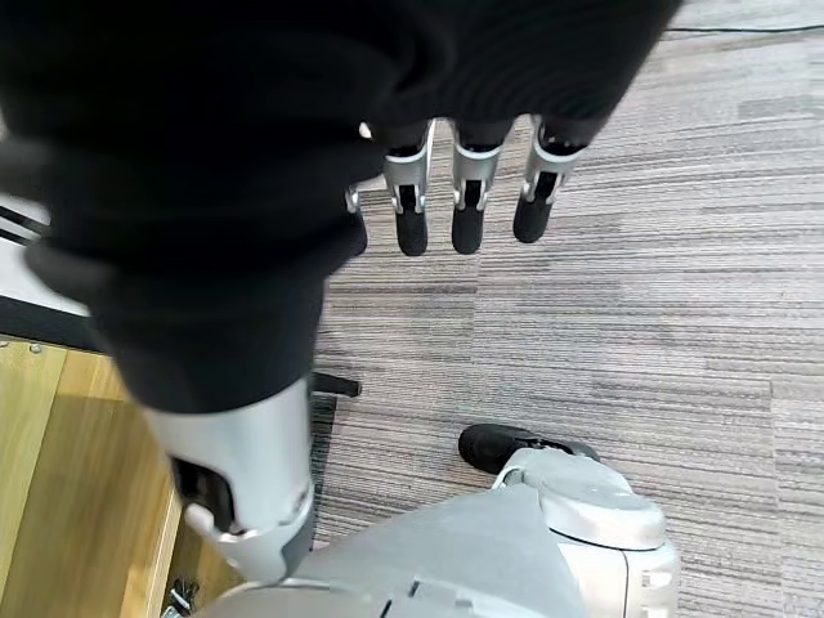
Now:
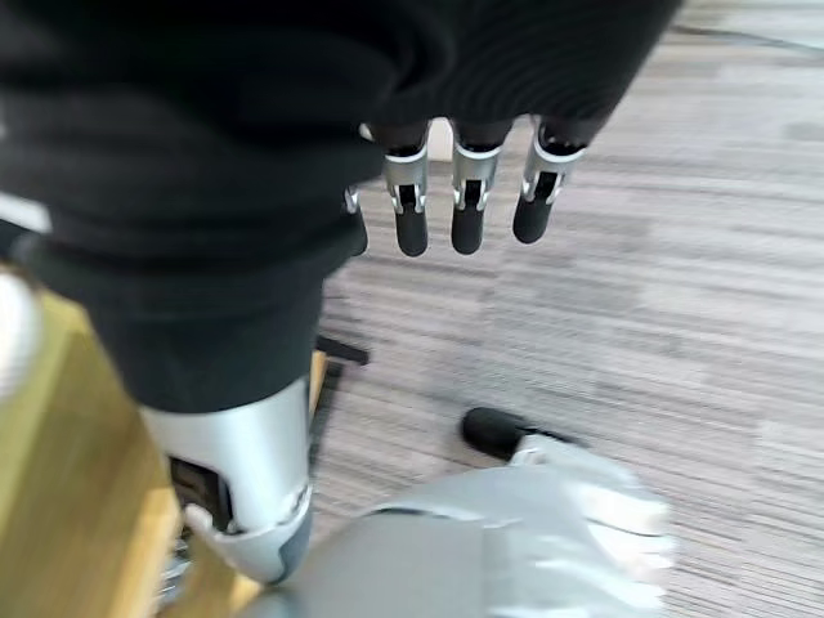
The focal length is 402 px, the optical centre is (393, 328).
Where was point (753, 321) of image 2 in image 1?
[743, 298]
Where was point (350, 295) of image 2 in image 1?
[336, 328]
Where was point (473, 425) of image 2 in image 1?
[470, 443]
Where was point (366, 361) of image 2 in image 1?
[357, 391]
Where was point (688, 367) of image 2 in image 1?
[684, 355]
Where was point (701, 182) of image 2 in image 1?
[664, 171]
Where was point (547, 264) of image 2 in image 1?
[526, 270]
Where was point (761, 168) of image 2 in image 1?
[722, 148]
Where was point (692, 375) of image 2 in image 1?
[689, 362]
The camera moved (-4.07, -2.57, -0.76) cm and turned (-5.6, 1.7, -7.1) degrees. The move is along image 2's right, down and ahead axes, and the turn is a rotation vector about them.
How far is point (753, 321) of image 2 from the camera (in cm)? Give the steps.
Same point in image 1: (743, 298)
Lens distortion: small
Without the rotation = (743, 298) rotated by (5.6, -1.7, 7.1) degrees = (728, 302)
Parallax in x = 728 - 753 = -25 px
Pixels from centre = 728 - 393 = 335 px
Depth = (focal length * move right - pixels from centre * move ahead) / parallax = (402 * (-4.07) - 335 * (-0.76)) / (-25) = (-1636.14 - (-254.6)) / (-25) = -1381.54 / (-25) = 55.3 cm
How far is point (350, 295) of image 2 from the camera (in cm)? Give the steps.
Same point in image 1: (336, 328)
Lens distortion: small
Without the rotation = (336, 328) rotated by (5.6, -1.7, 7.1) degrees = (326, 281)
Parallax in x = 326 - 350 = -24 px
Pixels from centre = 326 - 393 = -67 px
Depth = (focal length * move right - pixels from centre * move ahead) / parallax = (402 * (-4.07) - (-67) * (-0.76)) / (-24) = (-1636.14 - 50.92) / (-24) = -1687.06 / (-24) = 70.3 cm
